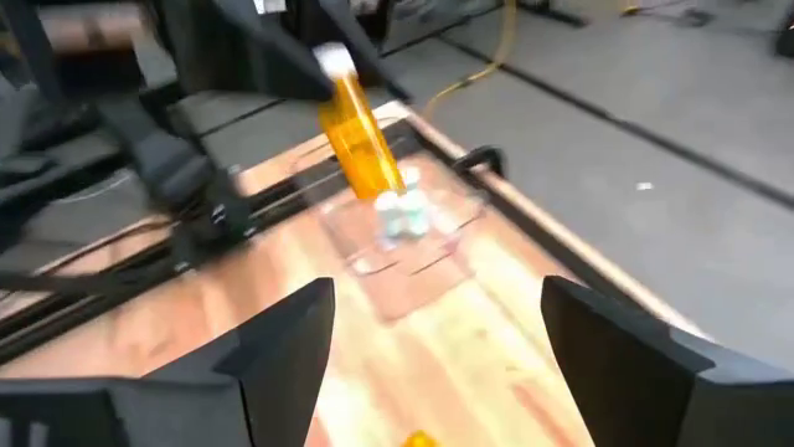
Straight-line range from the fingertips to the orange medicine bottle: 0.110 meters.
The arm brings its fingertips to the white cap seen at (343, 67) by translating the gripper 0.039 meters to the left, 0.058 meters up and 0.101 meters forward.
